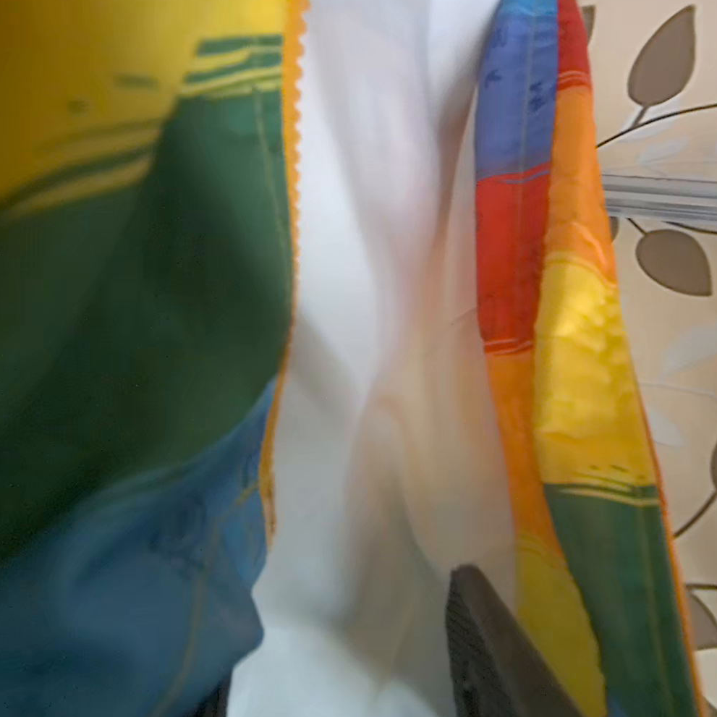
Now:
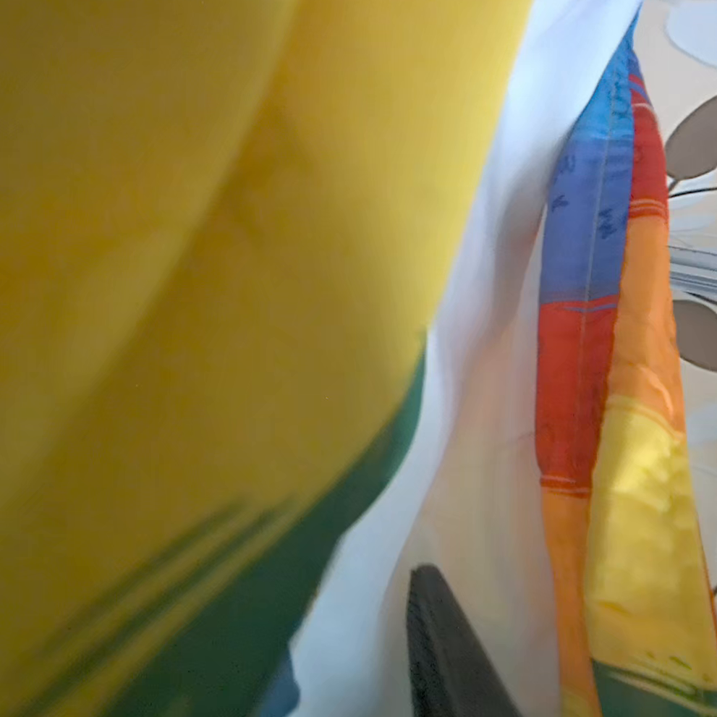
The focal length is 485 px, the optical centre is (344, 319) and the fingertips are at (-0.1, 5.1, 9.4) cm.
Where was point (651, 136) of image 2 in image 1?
[573, 14]
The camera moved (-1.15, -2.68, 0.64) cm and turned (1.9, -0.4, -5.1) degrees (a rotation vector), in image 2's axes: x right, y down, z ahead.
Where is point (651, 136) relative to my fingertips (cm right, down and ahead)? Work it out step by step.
In image 1: (573, 14)
Lens distortion: small, but non-square pixels can throw off triangulation
Depth ≈ 14.8 cm
Right of the camera ≈ 9.4 cm
Down from the camera ≈ -5.2 cm
Offset = (right, down, depth) - fingertips = (9.4, -5.2, 14.8) - (-0.1, 5.1, 9.4) = (9.5, -10.3, 5.4) cm
Between the fingers? no
